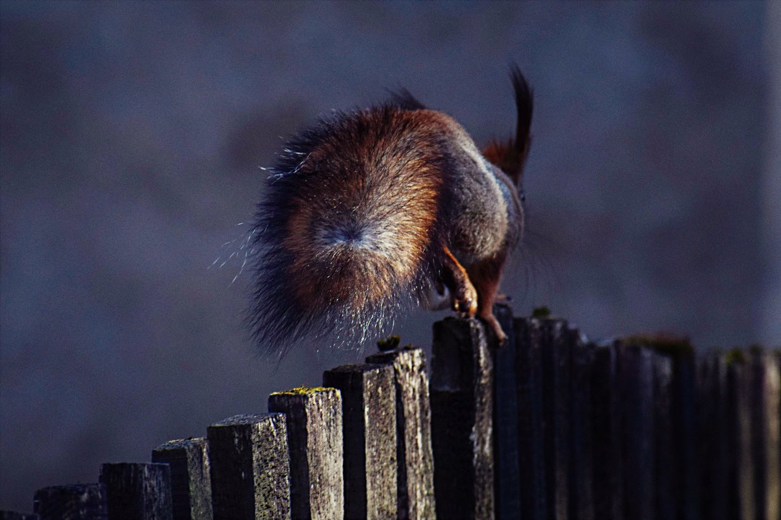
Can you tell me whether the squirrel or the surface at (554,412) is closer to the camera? the squirrel
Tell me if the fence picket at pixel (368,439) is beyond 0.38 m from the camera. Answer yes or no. yes
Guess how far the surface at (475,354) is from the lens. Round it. approx. 0.98 m
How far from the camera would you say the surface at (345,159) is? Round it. approx. 0.86 m
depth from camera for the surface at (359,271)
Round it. approx. 0.80 m
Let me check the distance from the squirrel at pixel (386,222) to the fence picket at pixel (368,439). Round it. approx. 0.15 m
